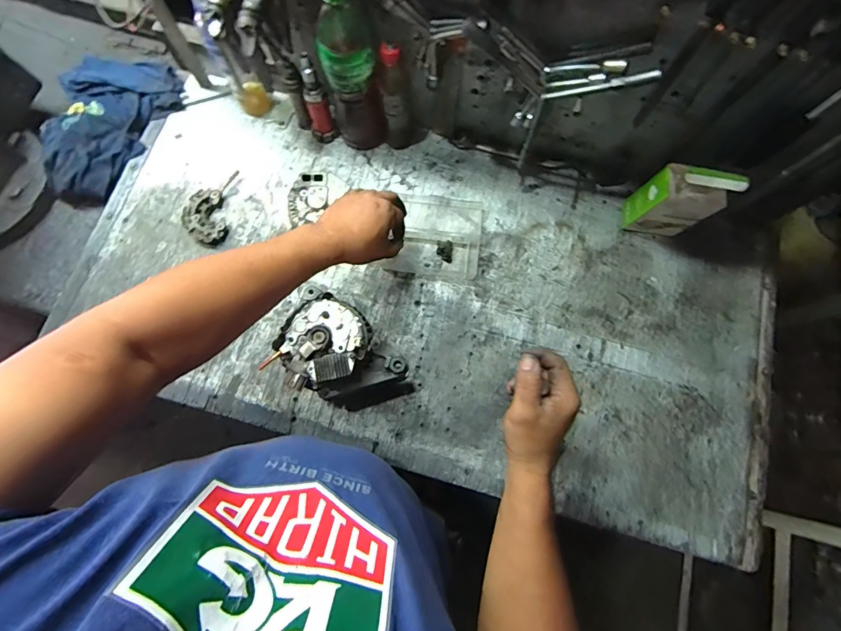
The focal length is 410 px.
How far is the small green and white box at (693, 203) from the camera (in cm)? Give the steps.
Edge pixels: (622, 228), (726, 171)
Physical span ≈ 18.5 cm
Span in pixels = √((726 − 622)² + (228 − 171)²) = 119 px
Depth = focal length × physical span ÷ span in pixels = 410 × 18.5 ÷ 119 = 63.7 cm
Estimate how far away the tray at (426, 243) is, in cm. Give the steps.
Edge pixels: (379, 262), (474, 277)
Physical span ≈ 16.5 cm
Span in pixels = √((474 − 379)² + (277 − 262)²) = 96 px
Depth = focal length × physical span ÷ span in pixels = 410 × 16.5 ÷ 96 = 70.5 cm
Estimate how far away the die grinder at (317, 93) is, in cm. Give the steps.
Edge pixels: (300, 53), (328, 143)
Physical span ≈ 15.5 cm
Span in pixels = √((328 − 300)² + (143 − 53)²) = 94 px
Depth = focal length × physical span ÷ span in pixels = 410 × 15.5 ÷ 94 = 67.6 cm
